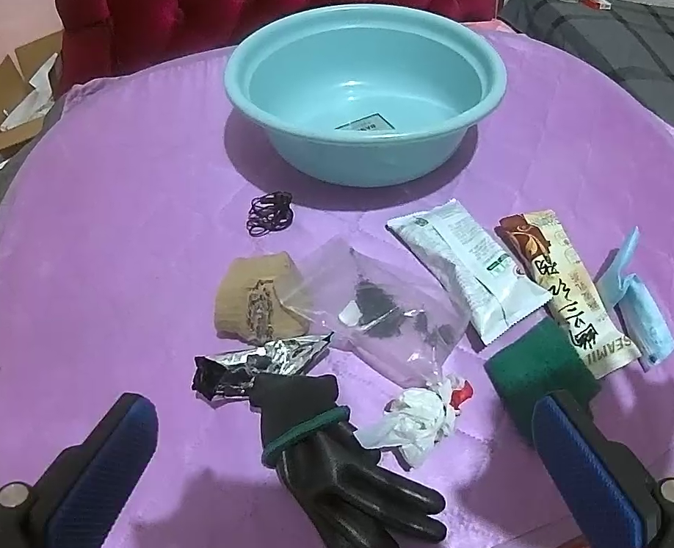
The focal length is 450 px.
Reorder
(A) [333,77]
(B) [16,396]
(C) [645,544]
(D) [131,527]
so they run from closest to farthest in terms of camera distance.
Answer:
(C) [645,544], (D) [131,527], (B) [16,396], (A) [333,77]

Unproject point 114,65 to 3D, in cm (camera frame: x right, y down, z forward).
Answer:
(-60.1, -55.5, 101.4)

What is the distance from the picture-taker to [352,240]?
391mm

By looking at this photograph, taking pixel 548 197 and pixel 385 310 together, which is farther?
pixel 548 197

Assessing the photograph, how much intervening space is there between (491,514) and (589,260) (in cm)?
23.6

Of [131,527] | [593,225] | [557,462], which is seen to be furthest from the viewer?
[593,225]

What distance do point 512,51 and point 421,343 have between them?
1.605 ft

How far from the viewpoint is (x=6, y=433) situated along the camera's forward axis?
11.07 inches

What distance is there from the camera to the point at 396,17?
1.539 ft

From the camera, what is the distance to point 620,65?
96.0cm

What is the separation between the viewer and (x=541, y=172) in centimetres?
42.5

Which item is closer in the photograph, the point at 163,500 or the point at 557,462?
the point at 557,462

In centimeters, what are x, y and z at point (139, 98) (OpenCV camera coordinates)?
(-26.6, -23.4, 53.2)

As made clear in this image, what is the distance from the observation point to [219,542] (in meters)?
0.25

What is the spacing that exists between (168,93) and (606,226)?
1.788 feet

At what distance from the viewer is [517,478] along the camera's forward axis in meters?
0.27

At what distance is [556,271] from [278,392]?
0.778ft

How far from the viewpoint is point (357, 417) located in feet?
0.99

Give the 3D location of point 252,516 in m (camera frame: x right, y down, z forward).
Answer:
(-0.055, 0.159, 0.263)

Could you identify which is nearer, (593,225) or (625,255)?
(625,255)

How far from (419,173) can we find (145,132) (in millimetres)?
325

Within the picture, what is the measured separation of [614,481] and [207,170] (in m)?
0.45

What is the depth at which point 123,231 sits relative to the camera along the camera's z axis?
1.313 feet
